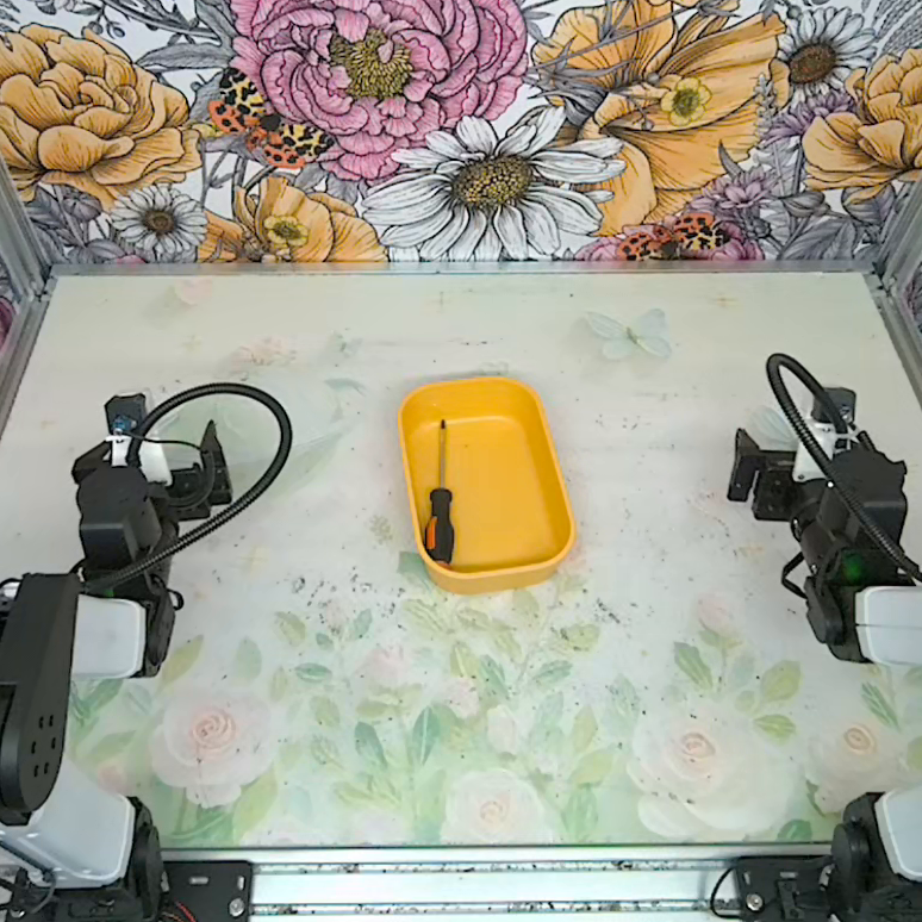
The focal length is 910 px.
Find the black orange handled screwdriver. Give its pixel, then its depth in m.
(440, 543), 0.948 m
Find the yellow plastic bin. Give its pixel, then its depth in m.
(491, 443), 1.056 m
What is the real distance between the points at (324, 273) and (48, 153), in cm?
38.1
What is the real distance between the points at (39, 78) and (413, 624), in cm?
75.4
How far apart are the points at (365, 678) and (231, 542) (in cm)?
21.0
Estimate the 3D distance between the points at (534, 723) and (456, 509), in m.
0.238
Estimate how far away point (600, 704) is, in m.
0.867
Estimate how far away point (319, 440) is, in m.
1.074
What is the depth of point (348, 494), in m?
1.014
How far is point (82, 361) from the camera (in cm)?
113.9
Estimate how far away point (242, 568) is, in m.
0.964
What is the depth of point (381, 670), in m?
0.888
